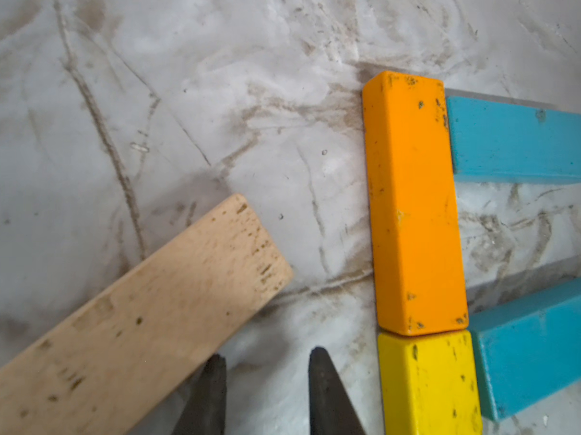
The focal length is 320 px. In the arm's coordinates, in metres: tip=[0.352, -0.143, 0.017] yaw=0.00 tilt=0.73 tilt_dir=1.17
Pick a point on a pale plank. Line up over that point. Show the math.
Pale plank: pixel (110, 336)
Spot straight below the gripper: (249, 363)
Offset right in the image ≈ -0.040 m
Offset up in the image ≈ 0.013 m
Image right, in the arm's axes = (cos(yaw), sin(yaw)) = (cos(0.00), sin(0.00)) = (1.000, 0.000)
Image up, in the arm's axes = (-sin(yaw), cos(yaw)) = (0.000, 1.000)
Move = offset right · image right + offset up · image up = -0.040 · (1.000, 0.000) + 0.013 · (0.000, 1.000) = (-0.040, 0.013) m
New position = tip + move = (0.352, -0.143) + (-0.040, 0.013) = (0.312, -0.130) m
Length of the move = √((-0.040)² + 0.013²) = 0.042 m
Lined up to begin with (within 0.02 m)? 0.042 ≥ 0.02, so no
